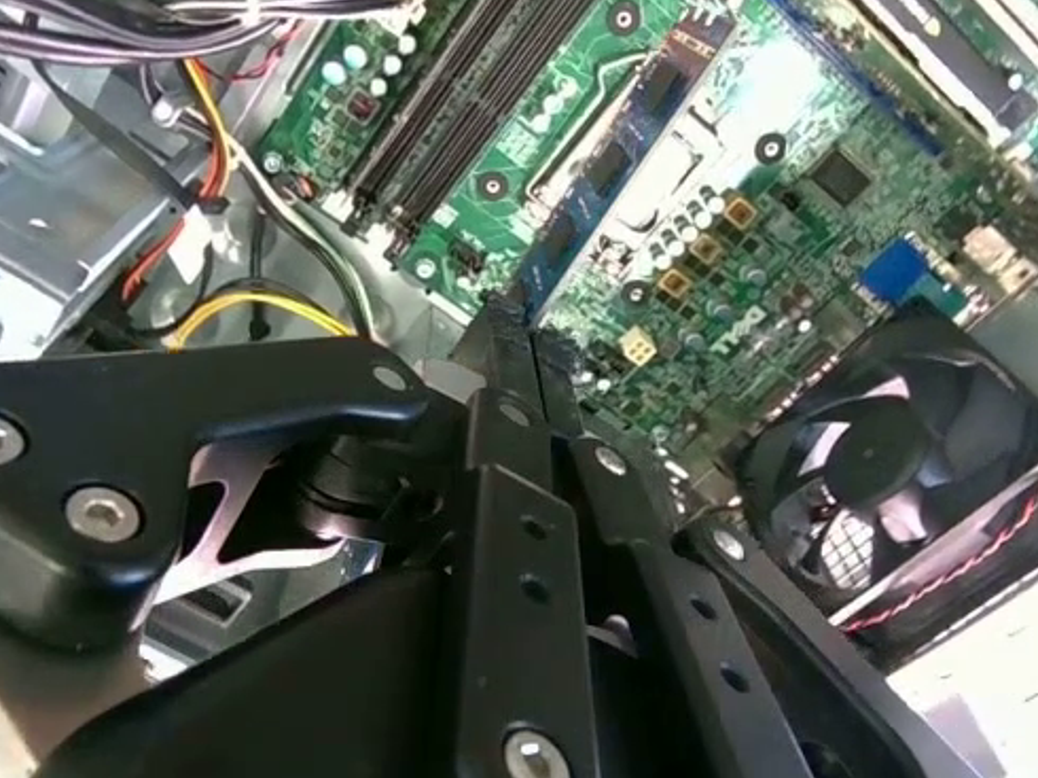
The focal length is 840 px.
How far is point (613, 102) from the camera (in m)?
0.304
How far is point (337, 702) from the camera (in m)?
0.069
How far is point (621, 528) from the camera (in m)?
0.108
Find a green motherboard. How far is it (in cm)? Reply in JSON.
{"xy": [810, 187], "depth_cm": 32.1}
